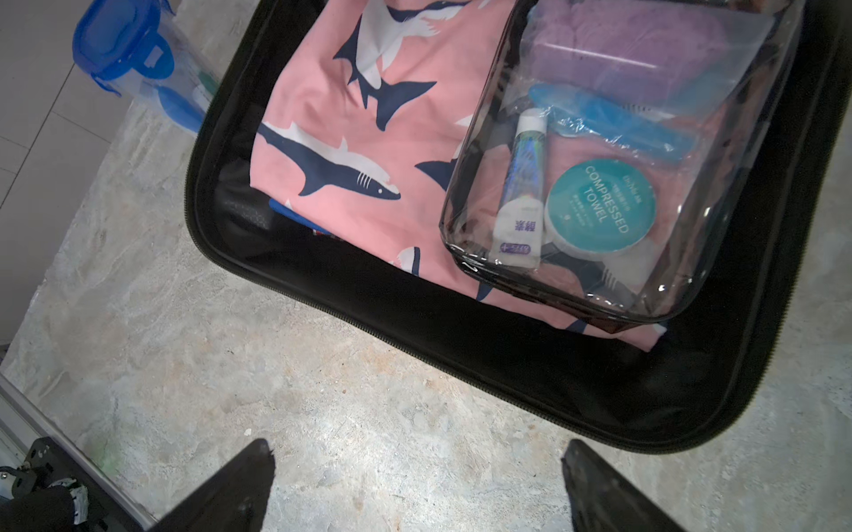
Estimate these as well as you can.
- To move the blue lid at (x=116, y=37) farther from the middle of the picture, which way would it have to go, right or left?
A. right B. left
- B
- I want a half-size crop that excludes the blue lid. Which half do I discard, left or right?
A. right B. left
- B
